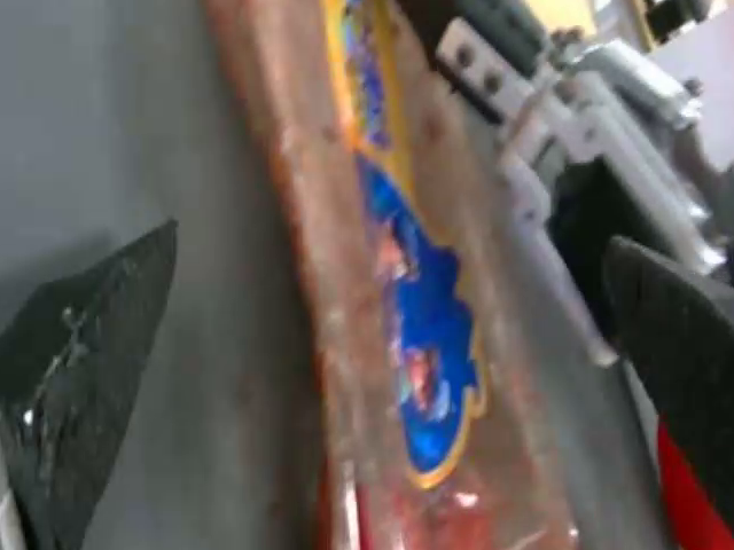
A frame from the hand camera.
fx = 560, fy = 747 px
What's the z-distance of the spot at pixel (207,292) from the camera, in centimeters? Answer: About 13.9 cm.
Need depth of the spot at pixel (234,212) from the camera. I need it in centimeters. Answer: Estimated at 15.4 cm.
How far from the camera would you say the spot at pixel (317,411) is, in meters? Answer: The spot at pixel (317,411) sits about 0.157 m away.
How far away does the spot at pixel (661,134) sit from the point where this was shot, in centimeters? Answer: Around 16.2 cm.
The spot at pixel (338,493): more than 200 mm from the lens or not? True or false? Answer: false
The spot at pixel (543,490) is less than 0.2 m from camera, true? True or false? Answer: true
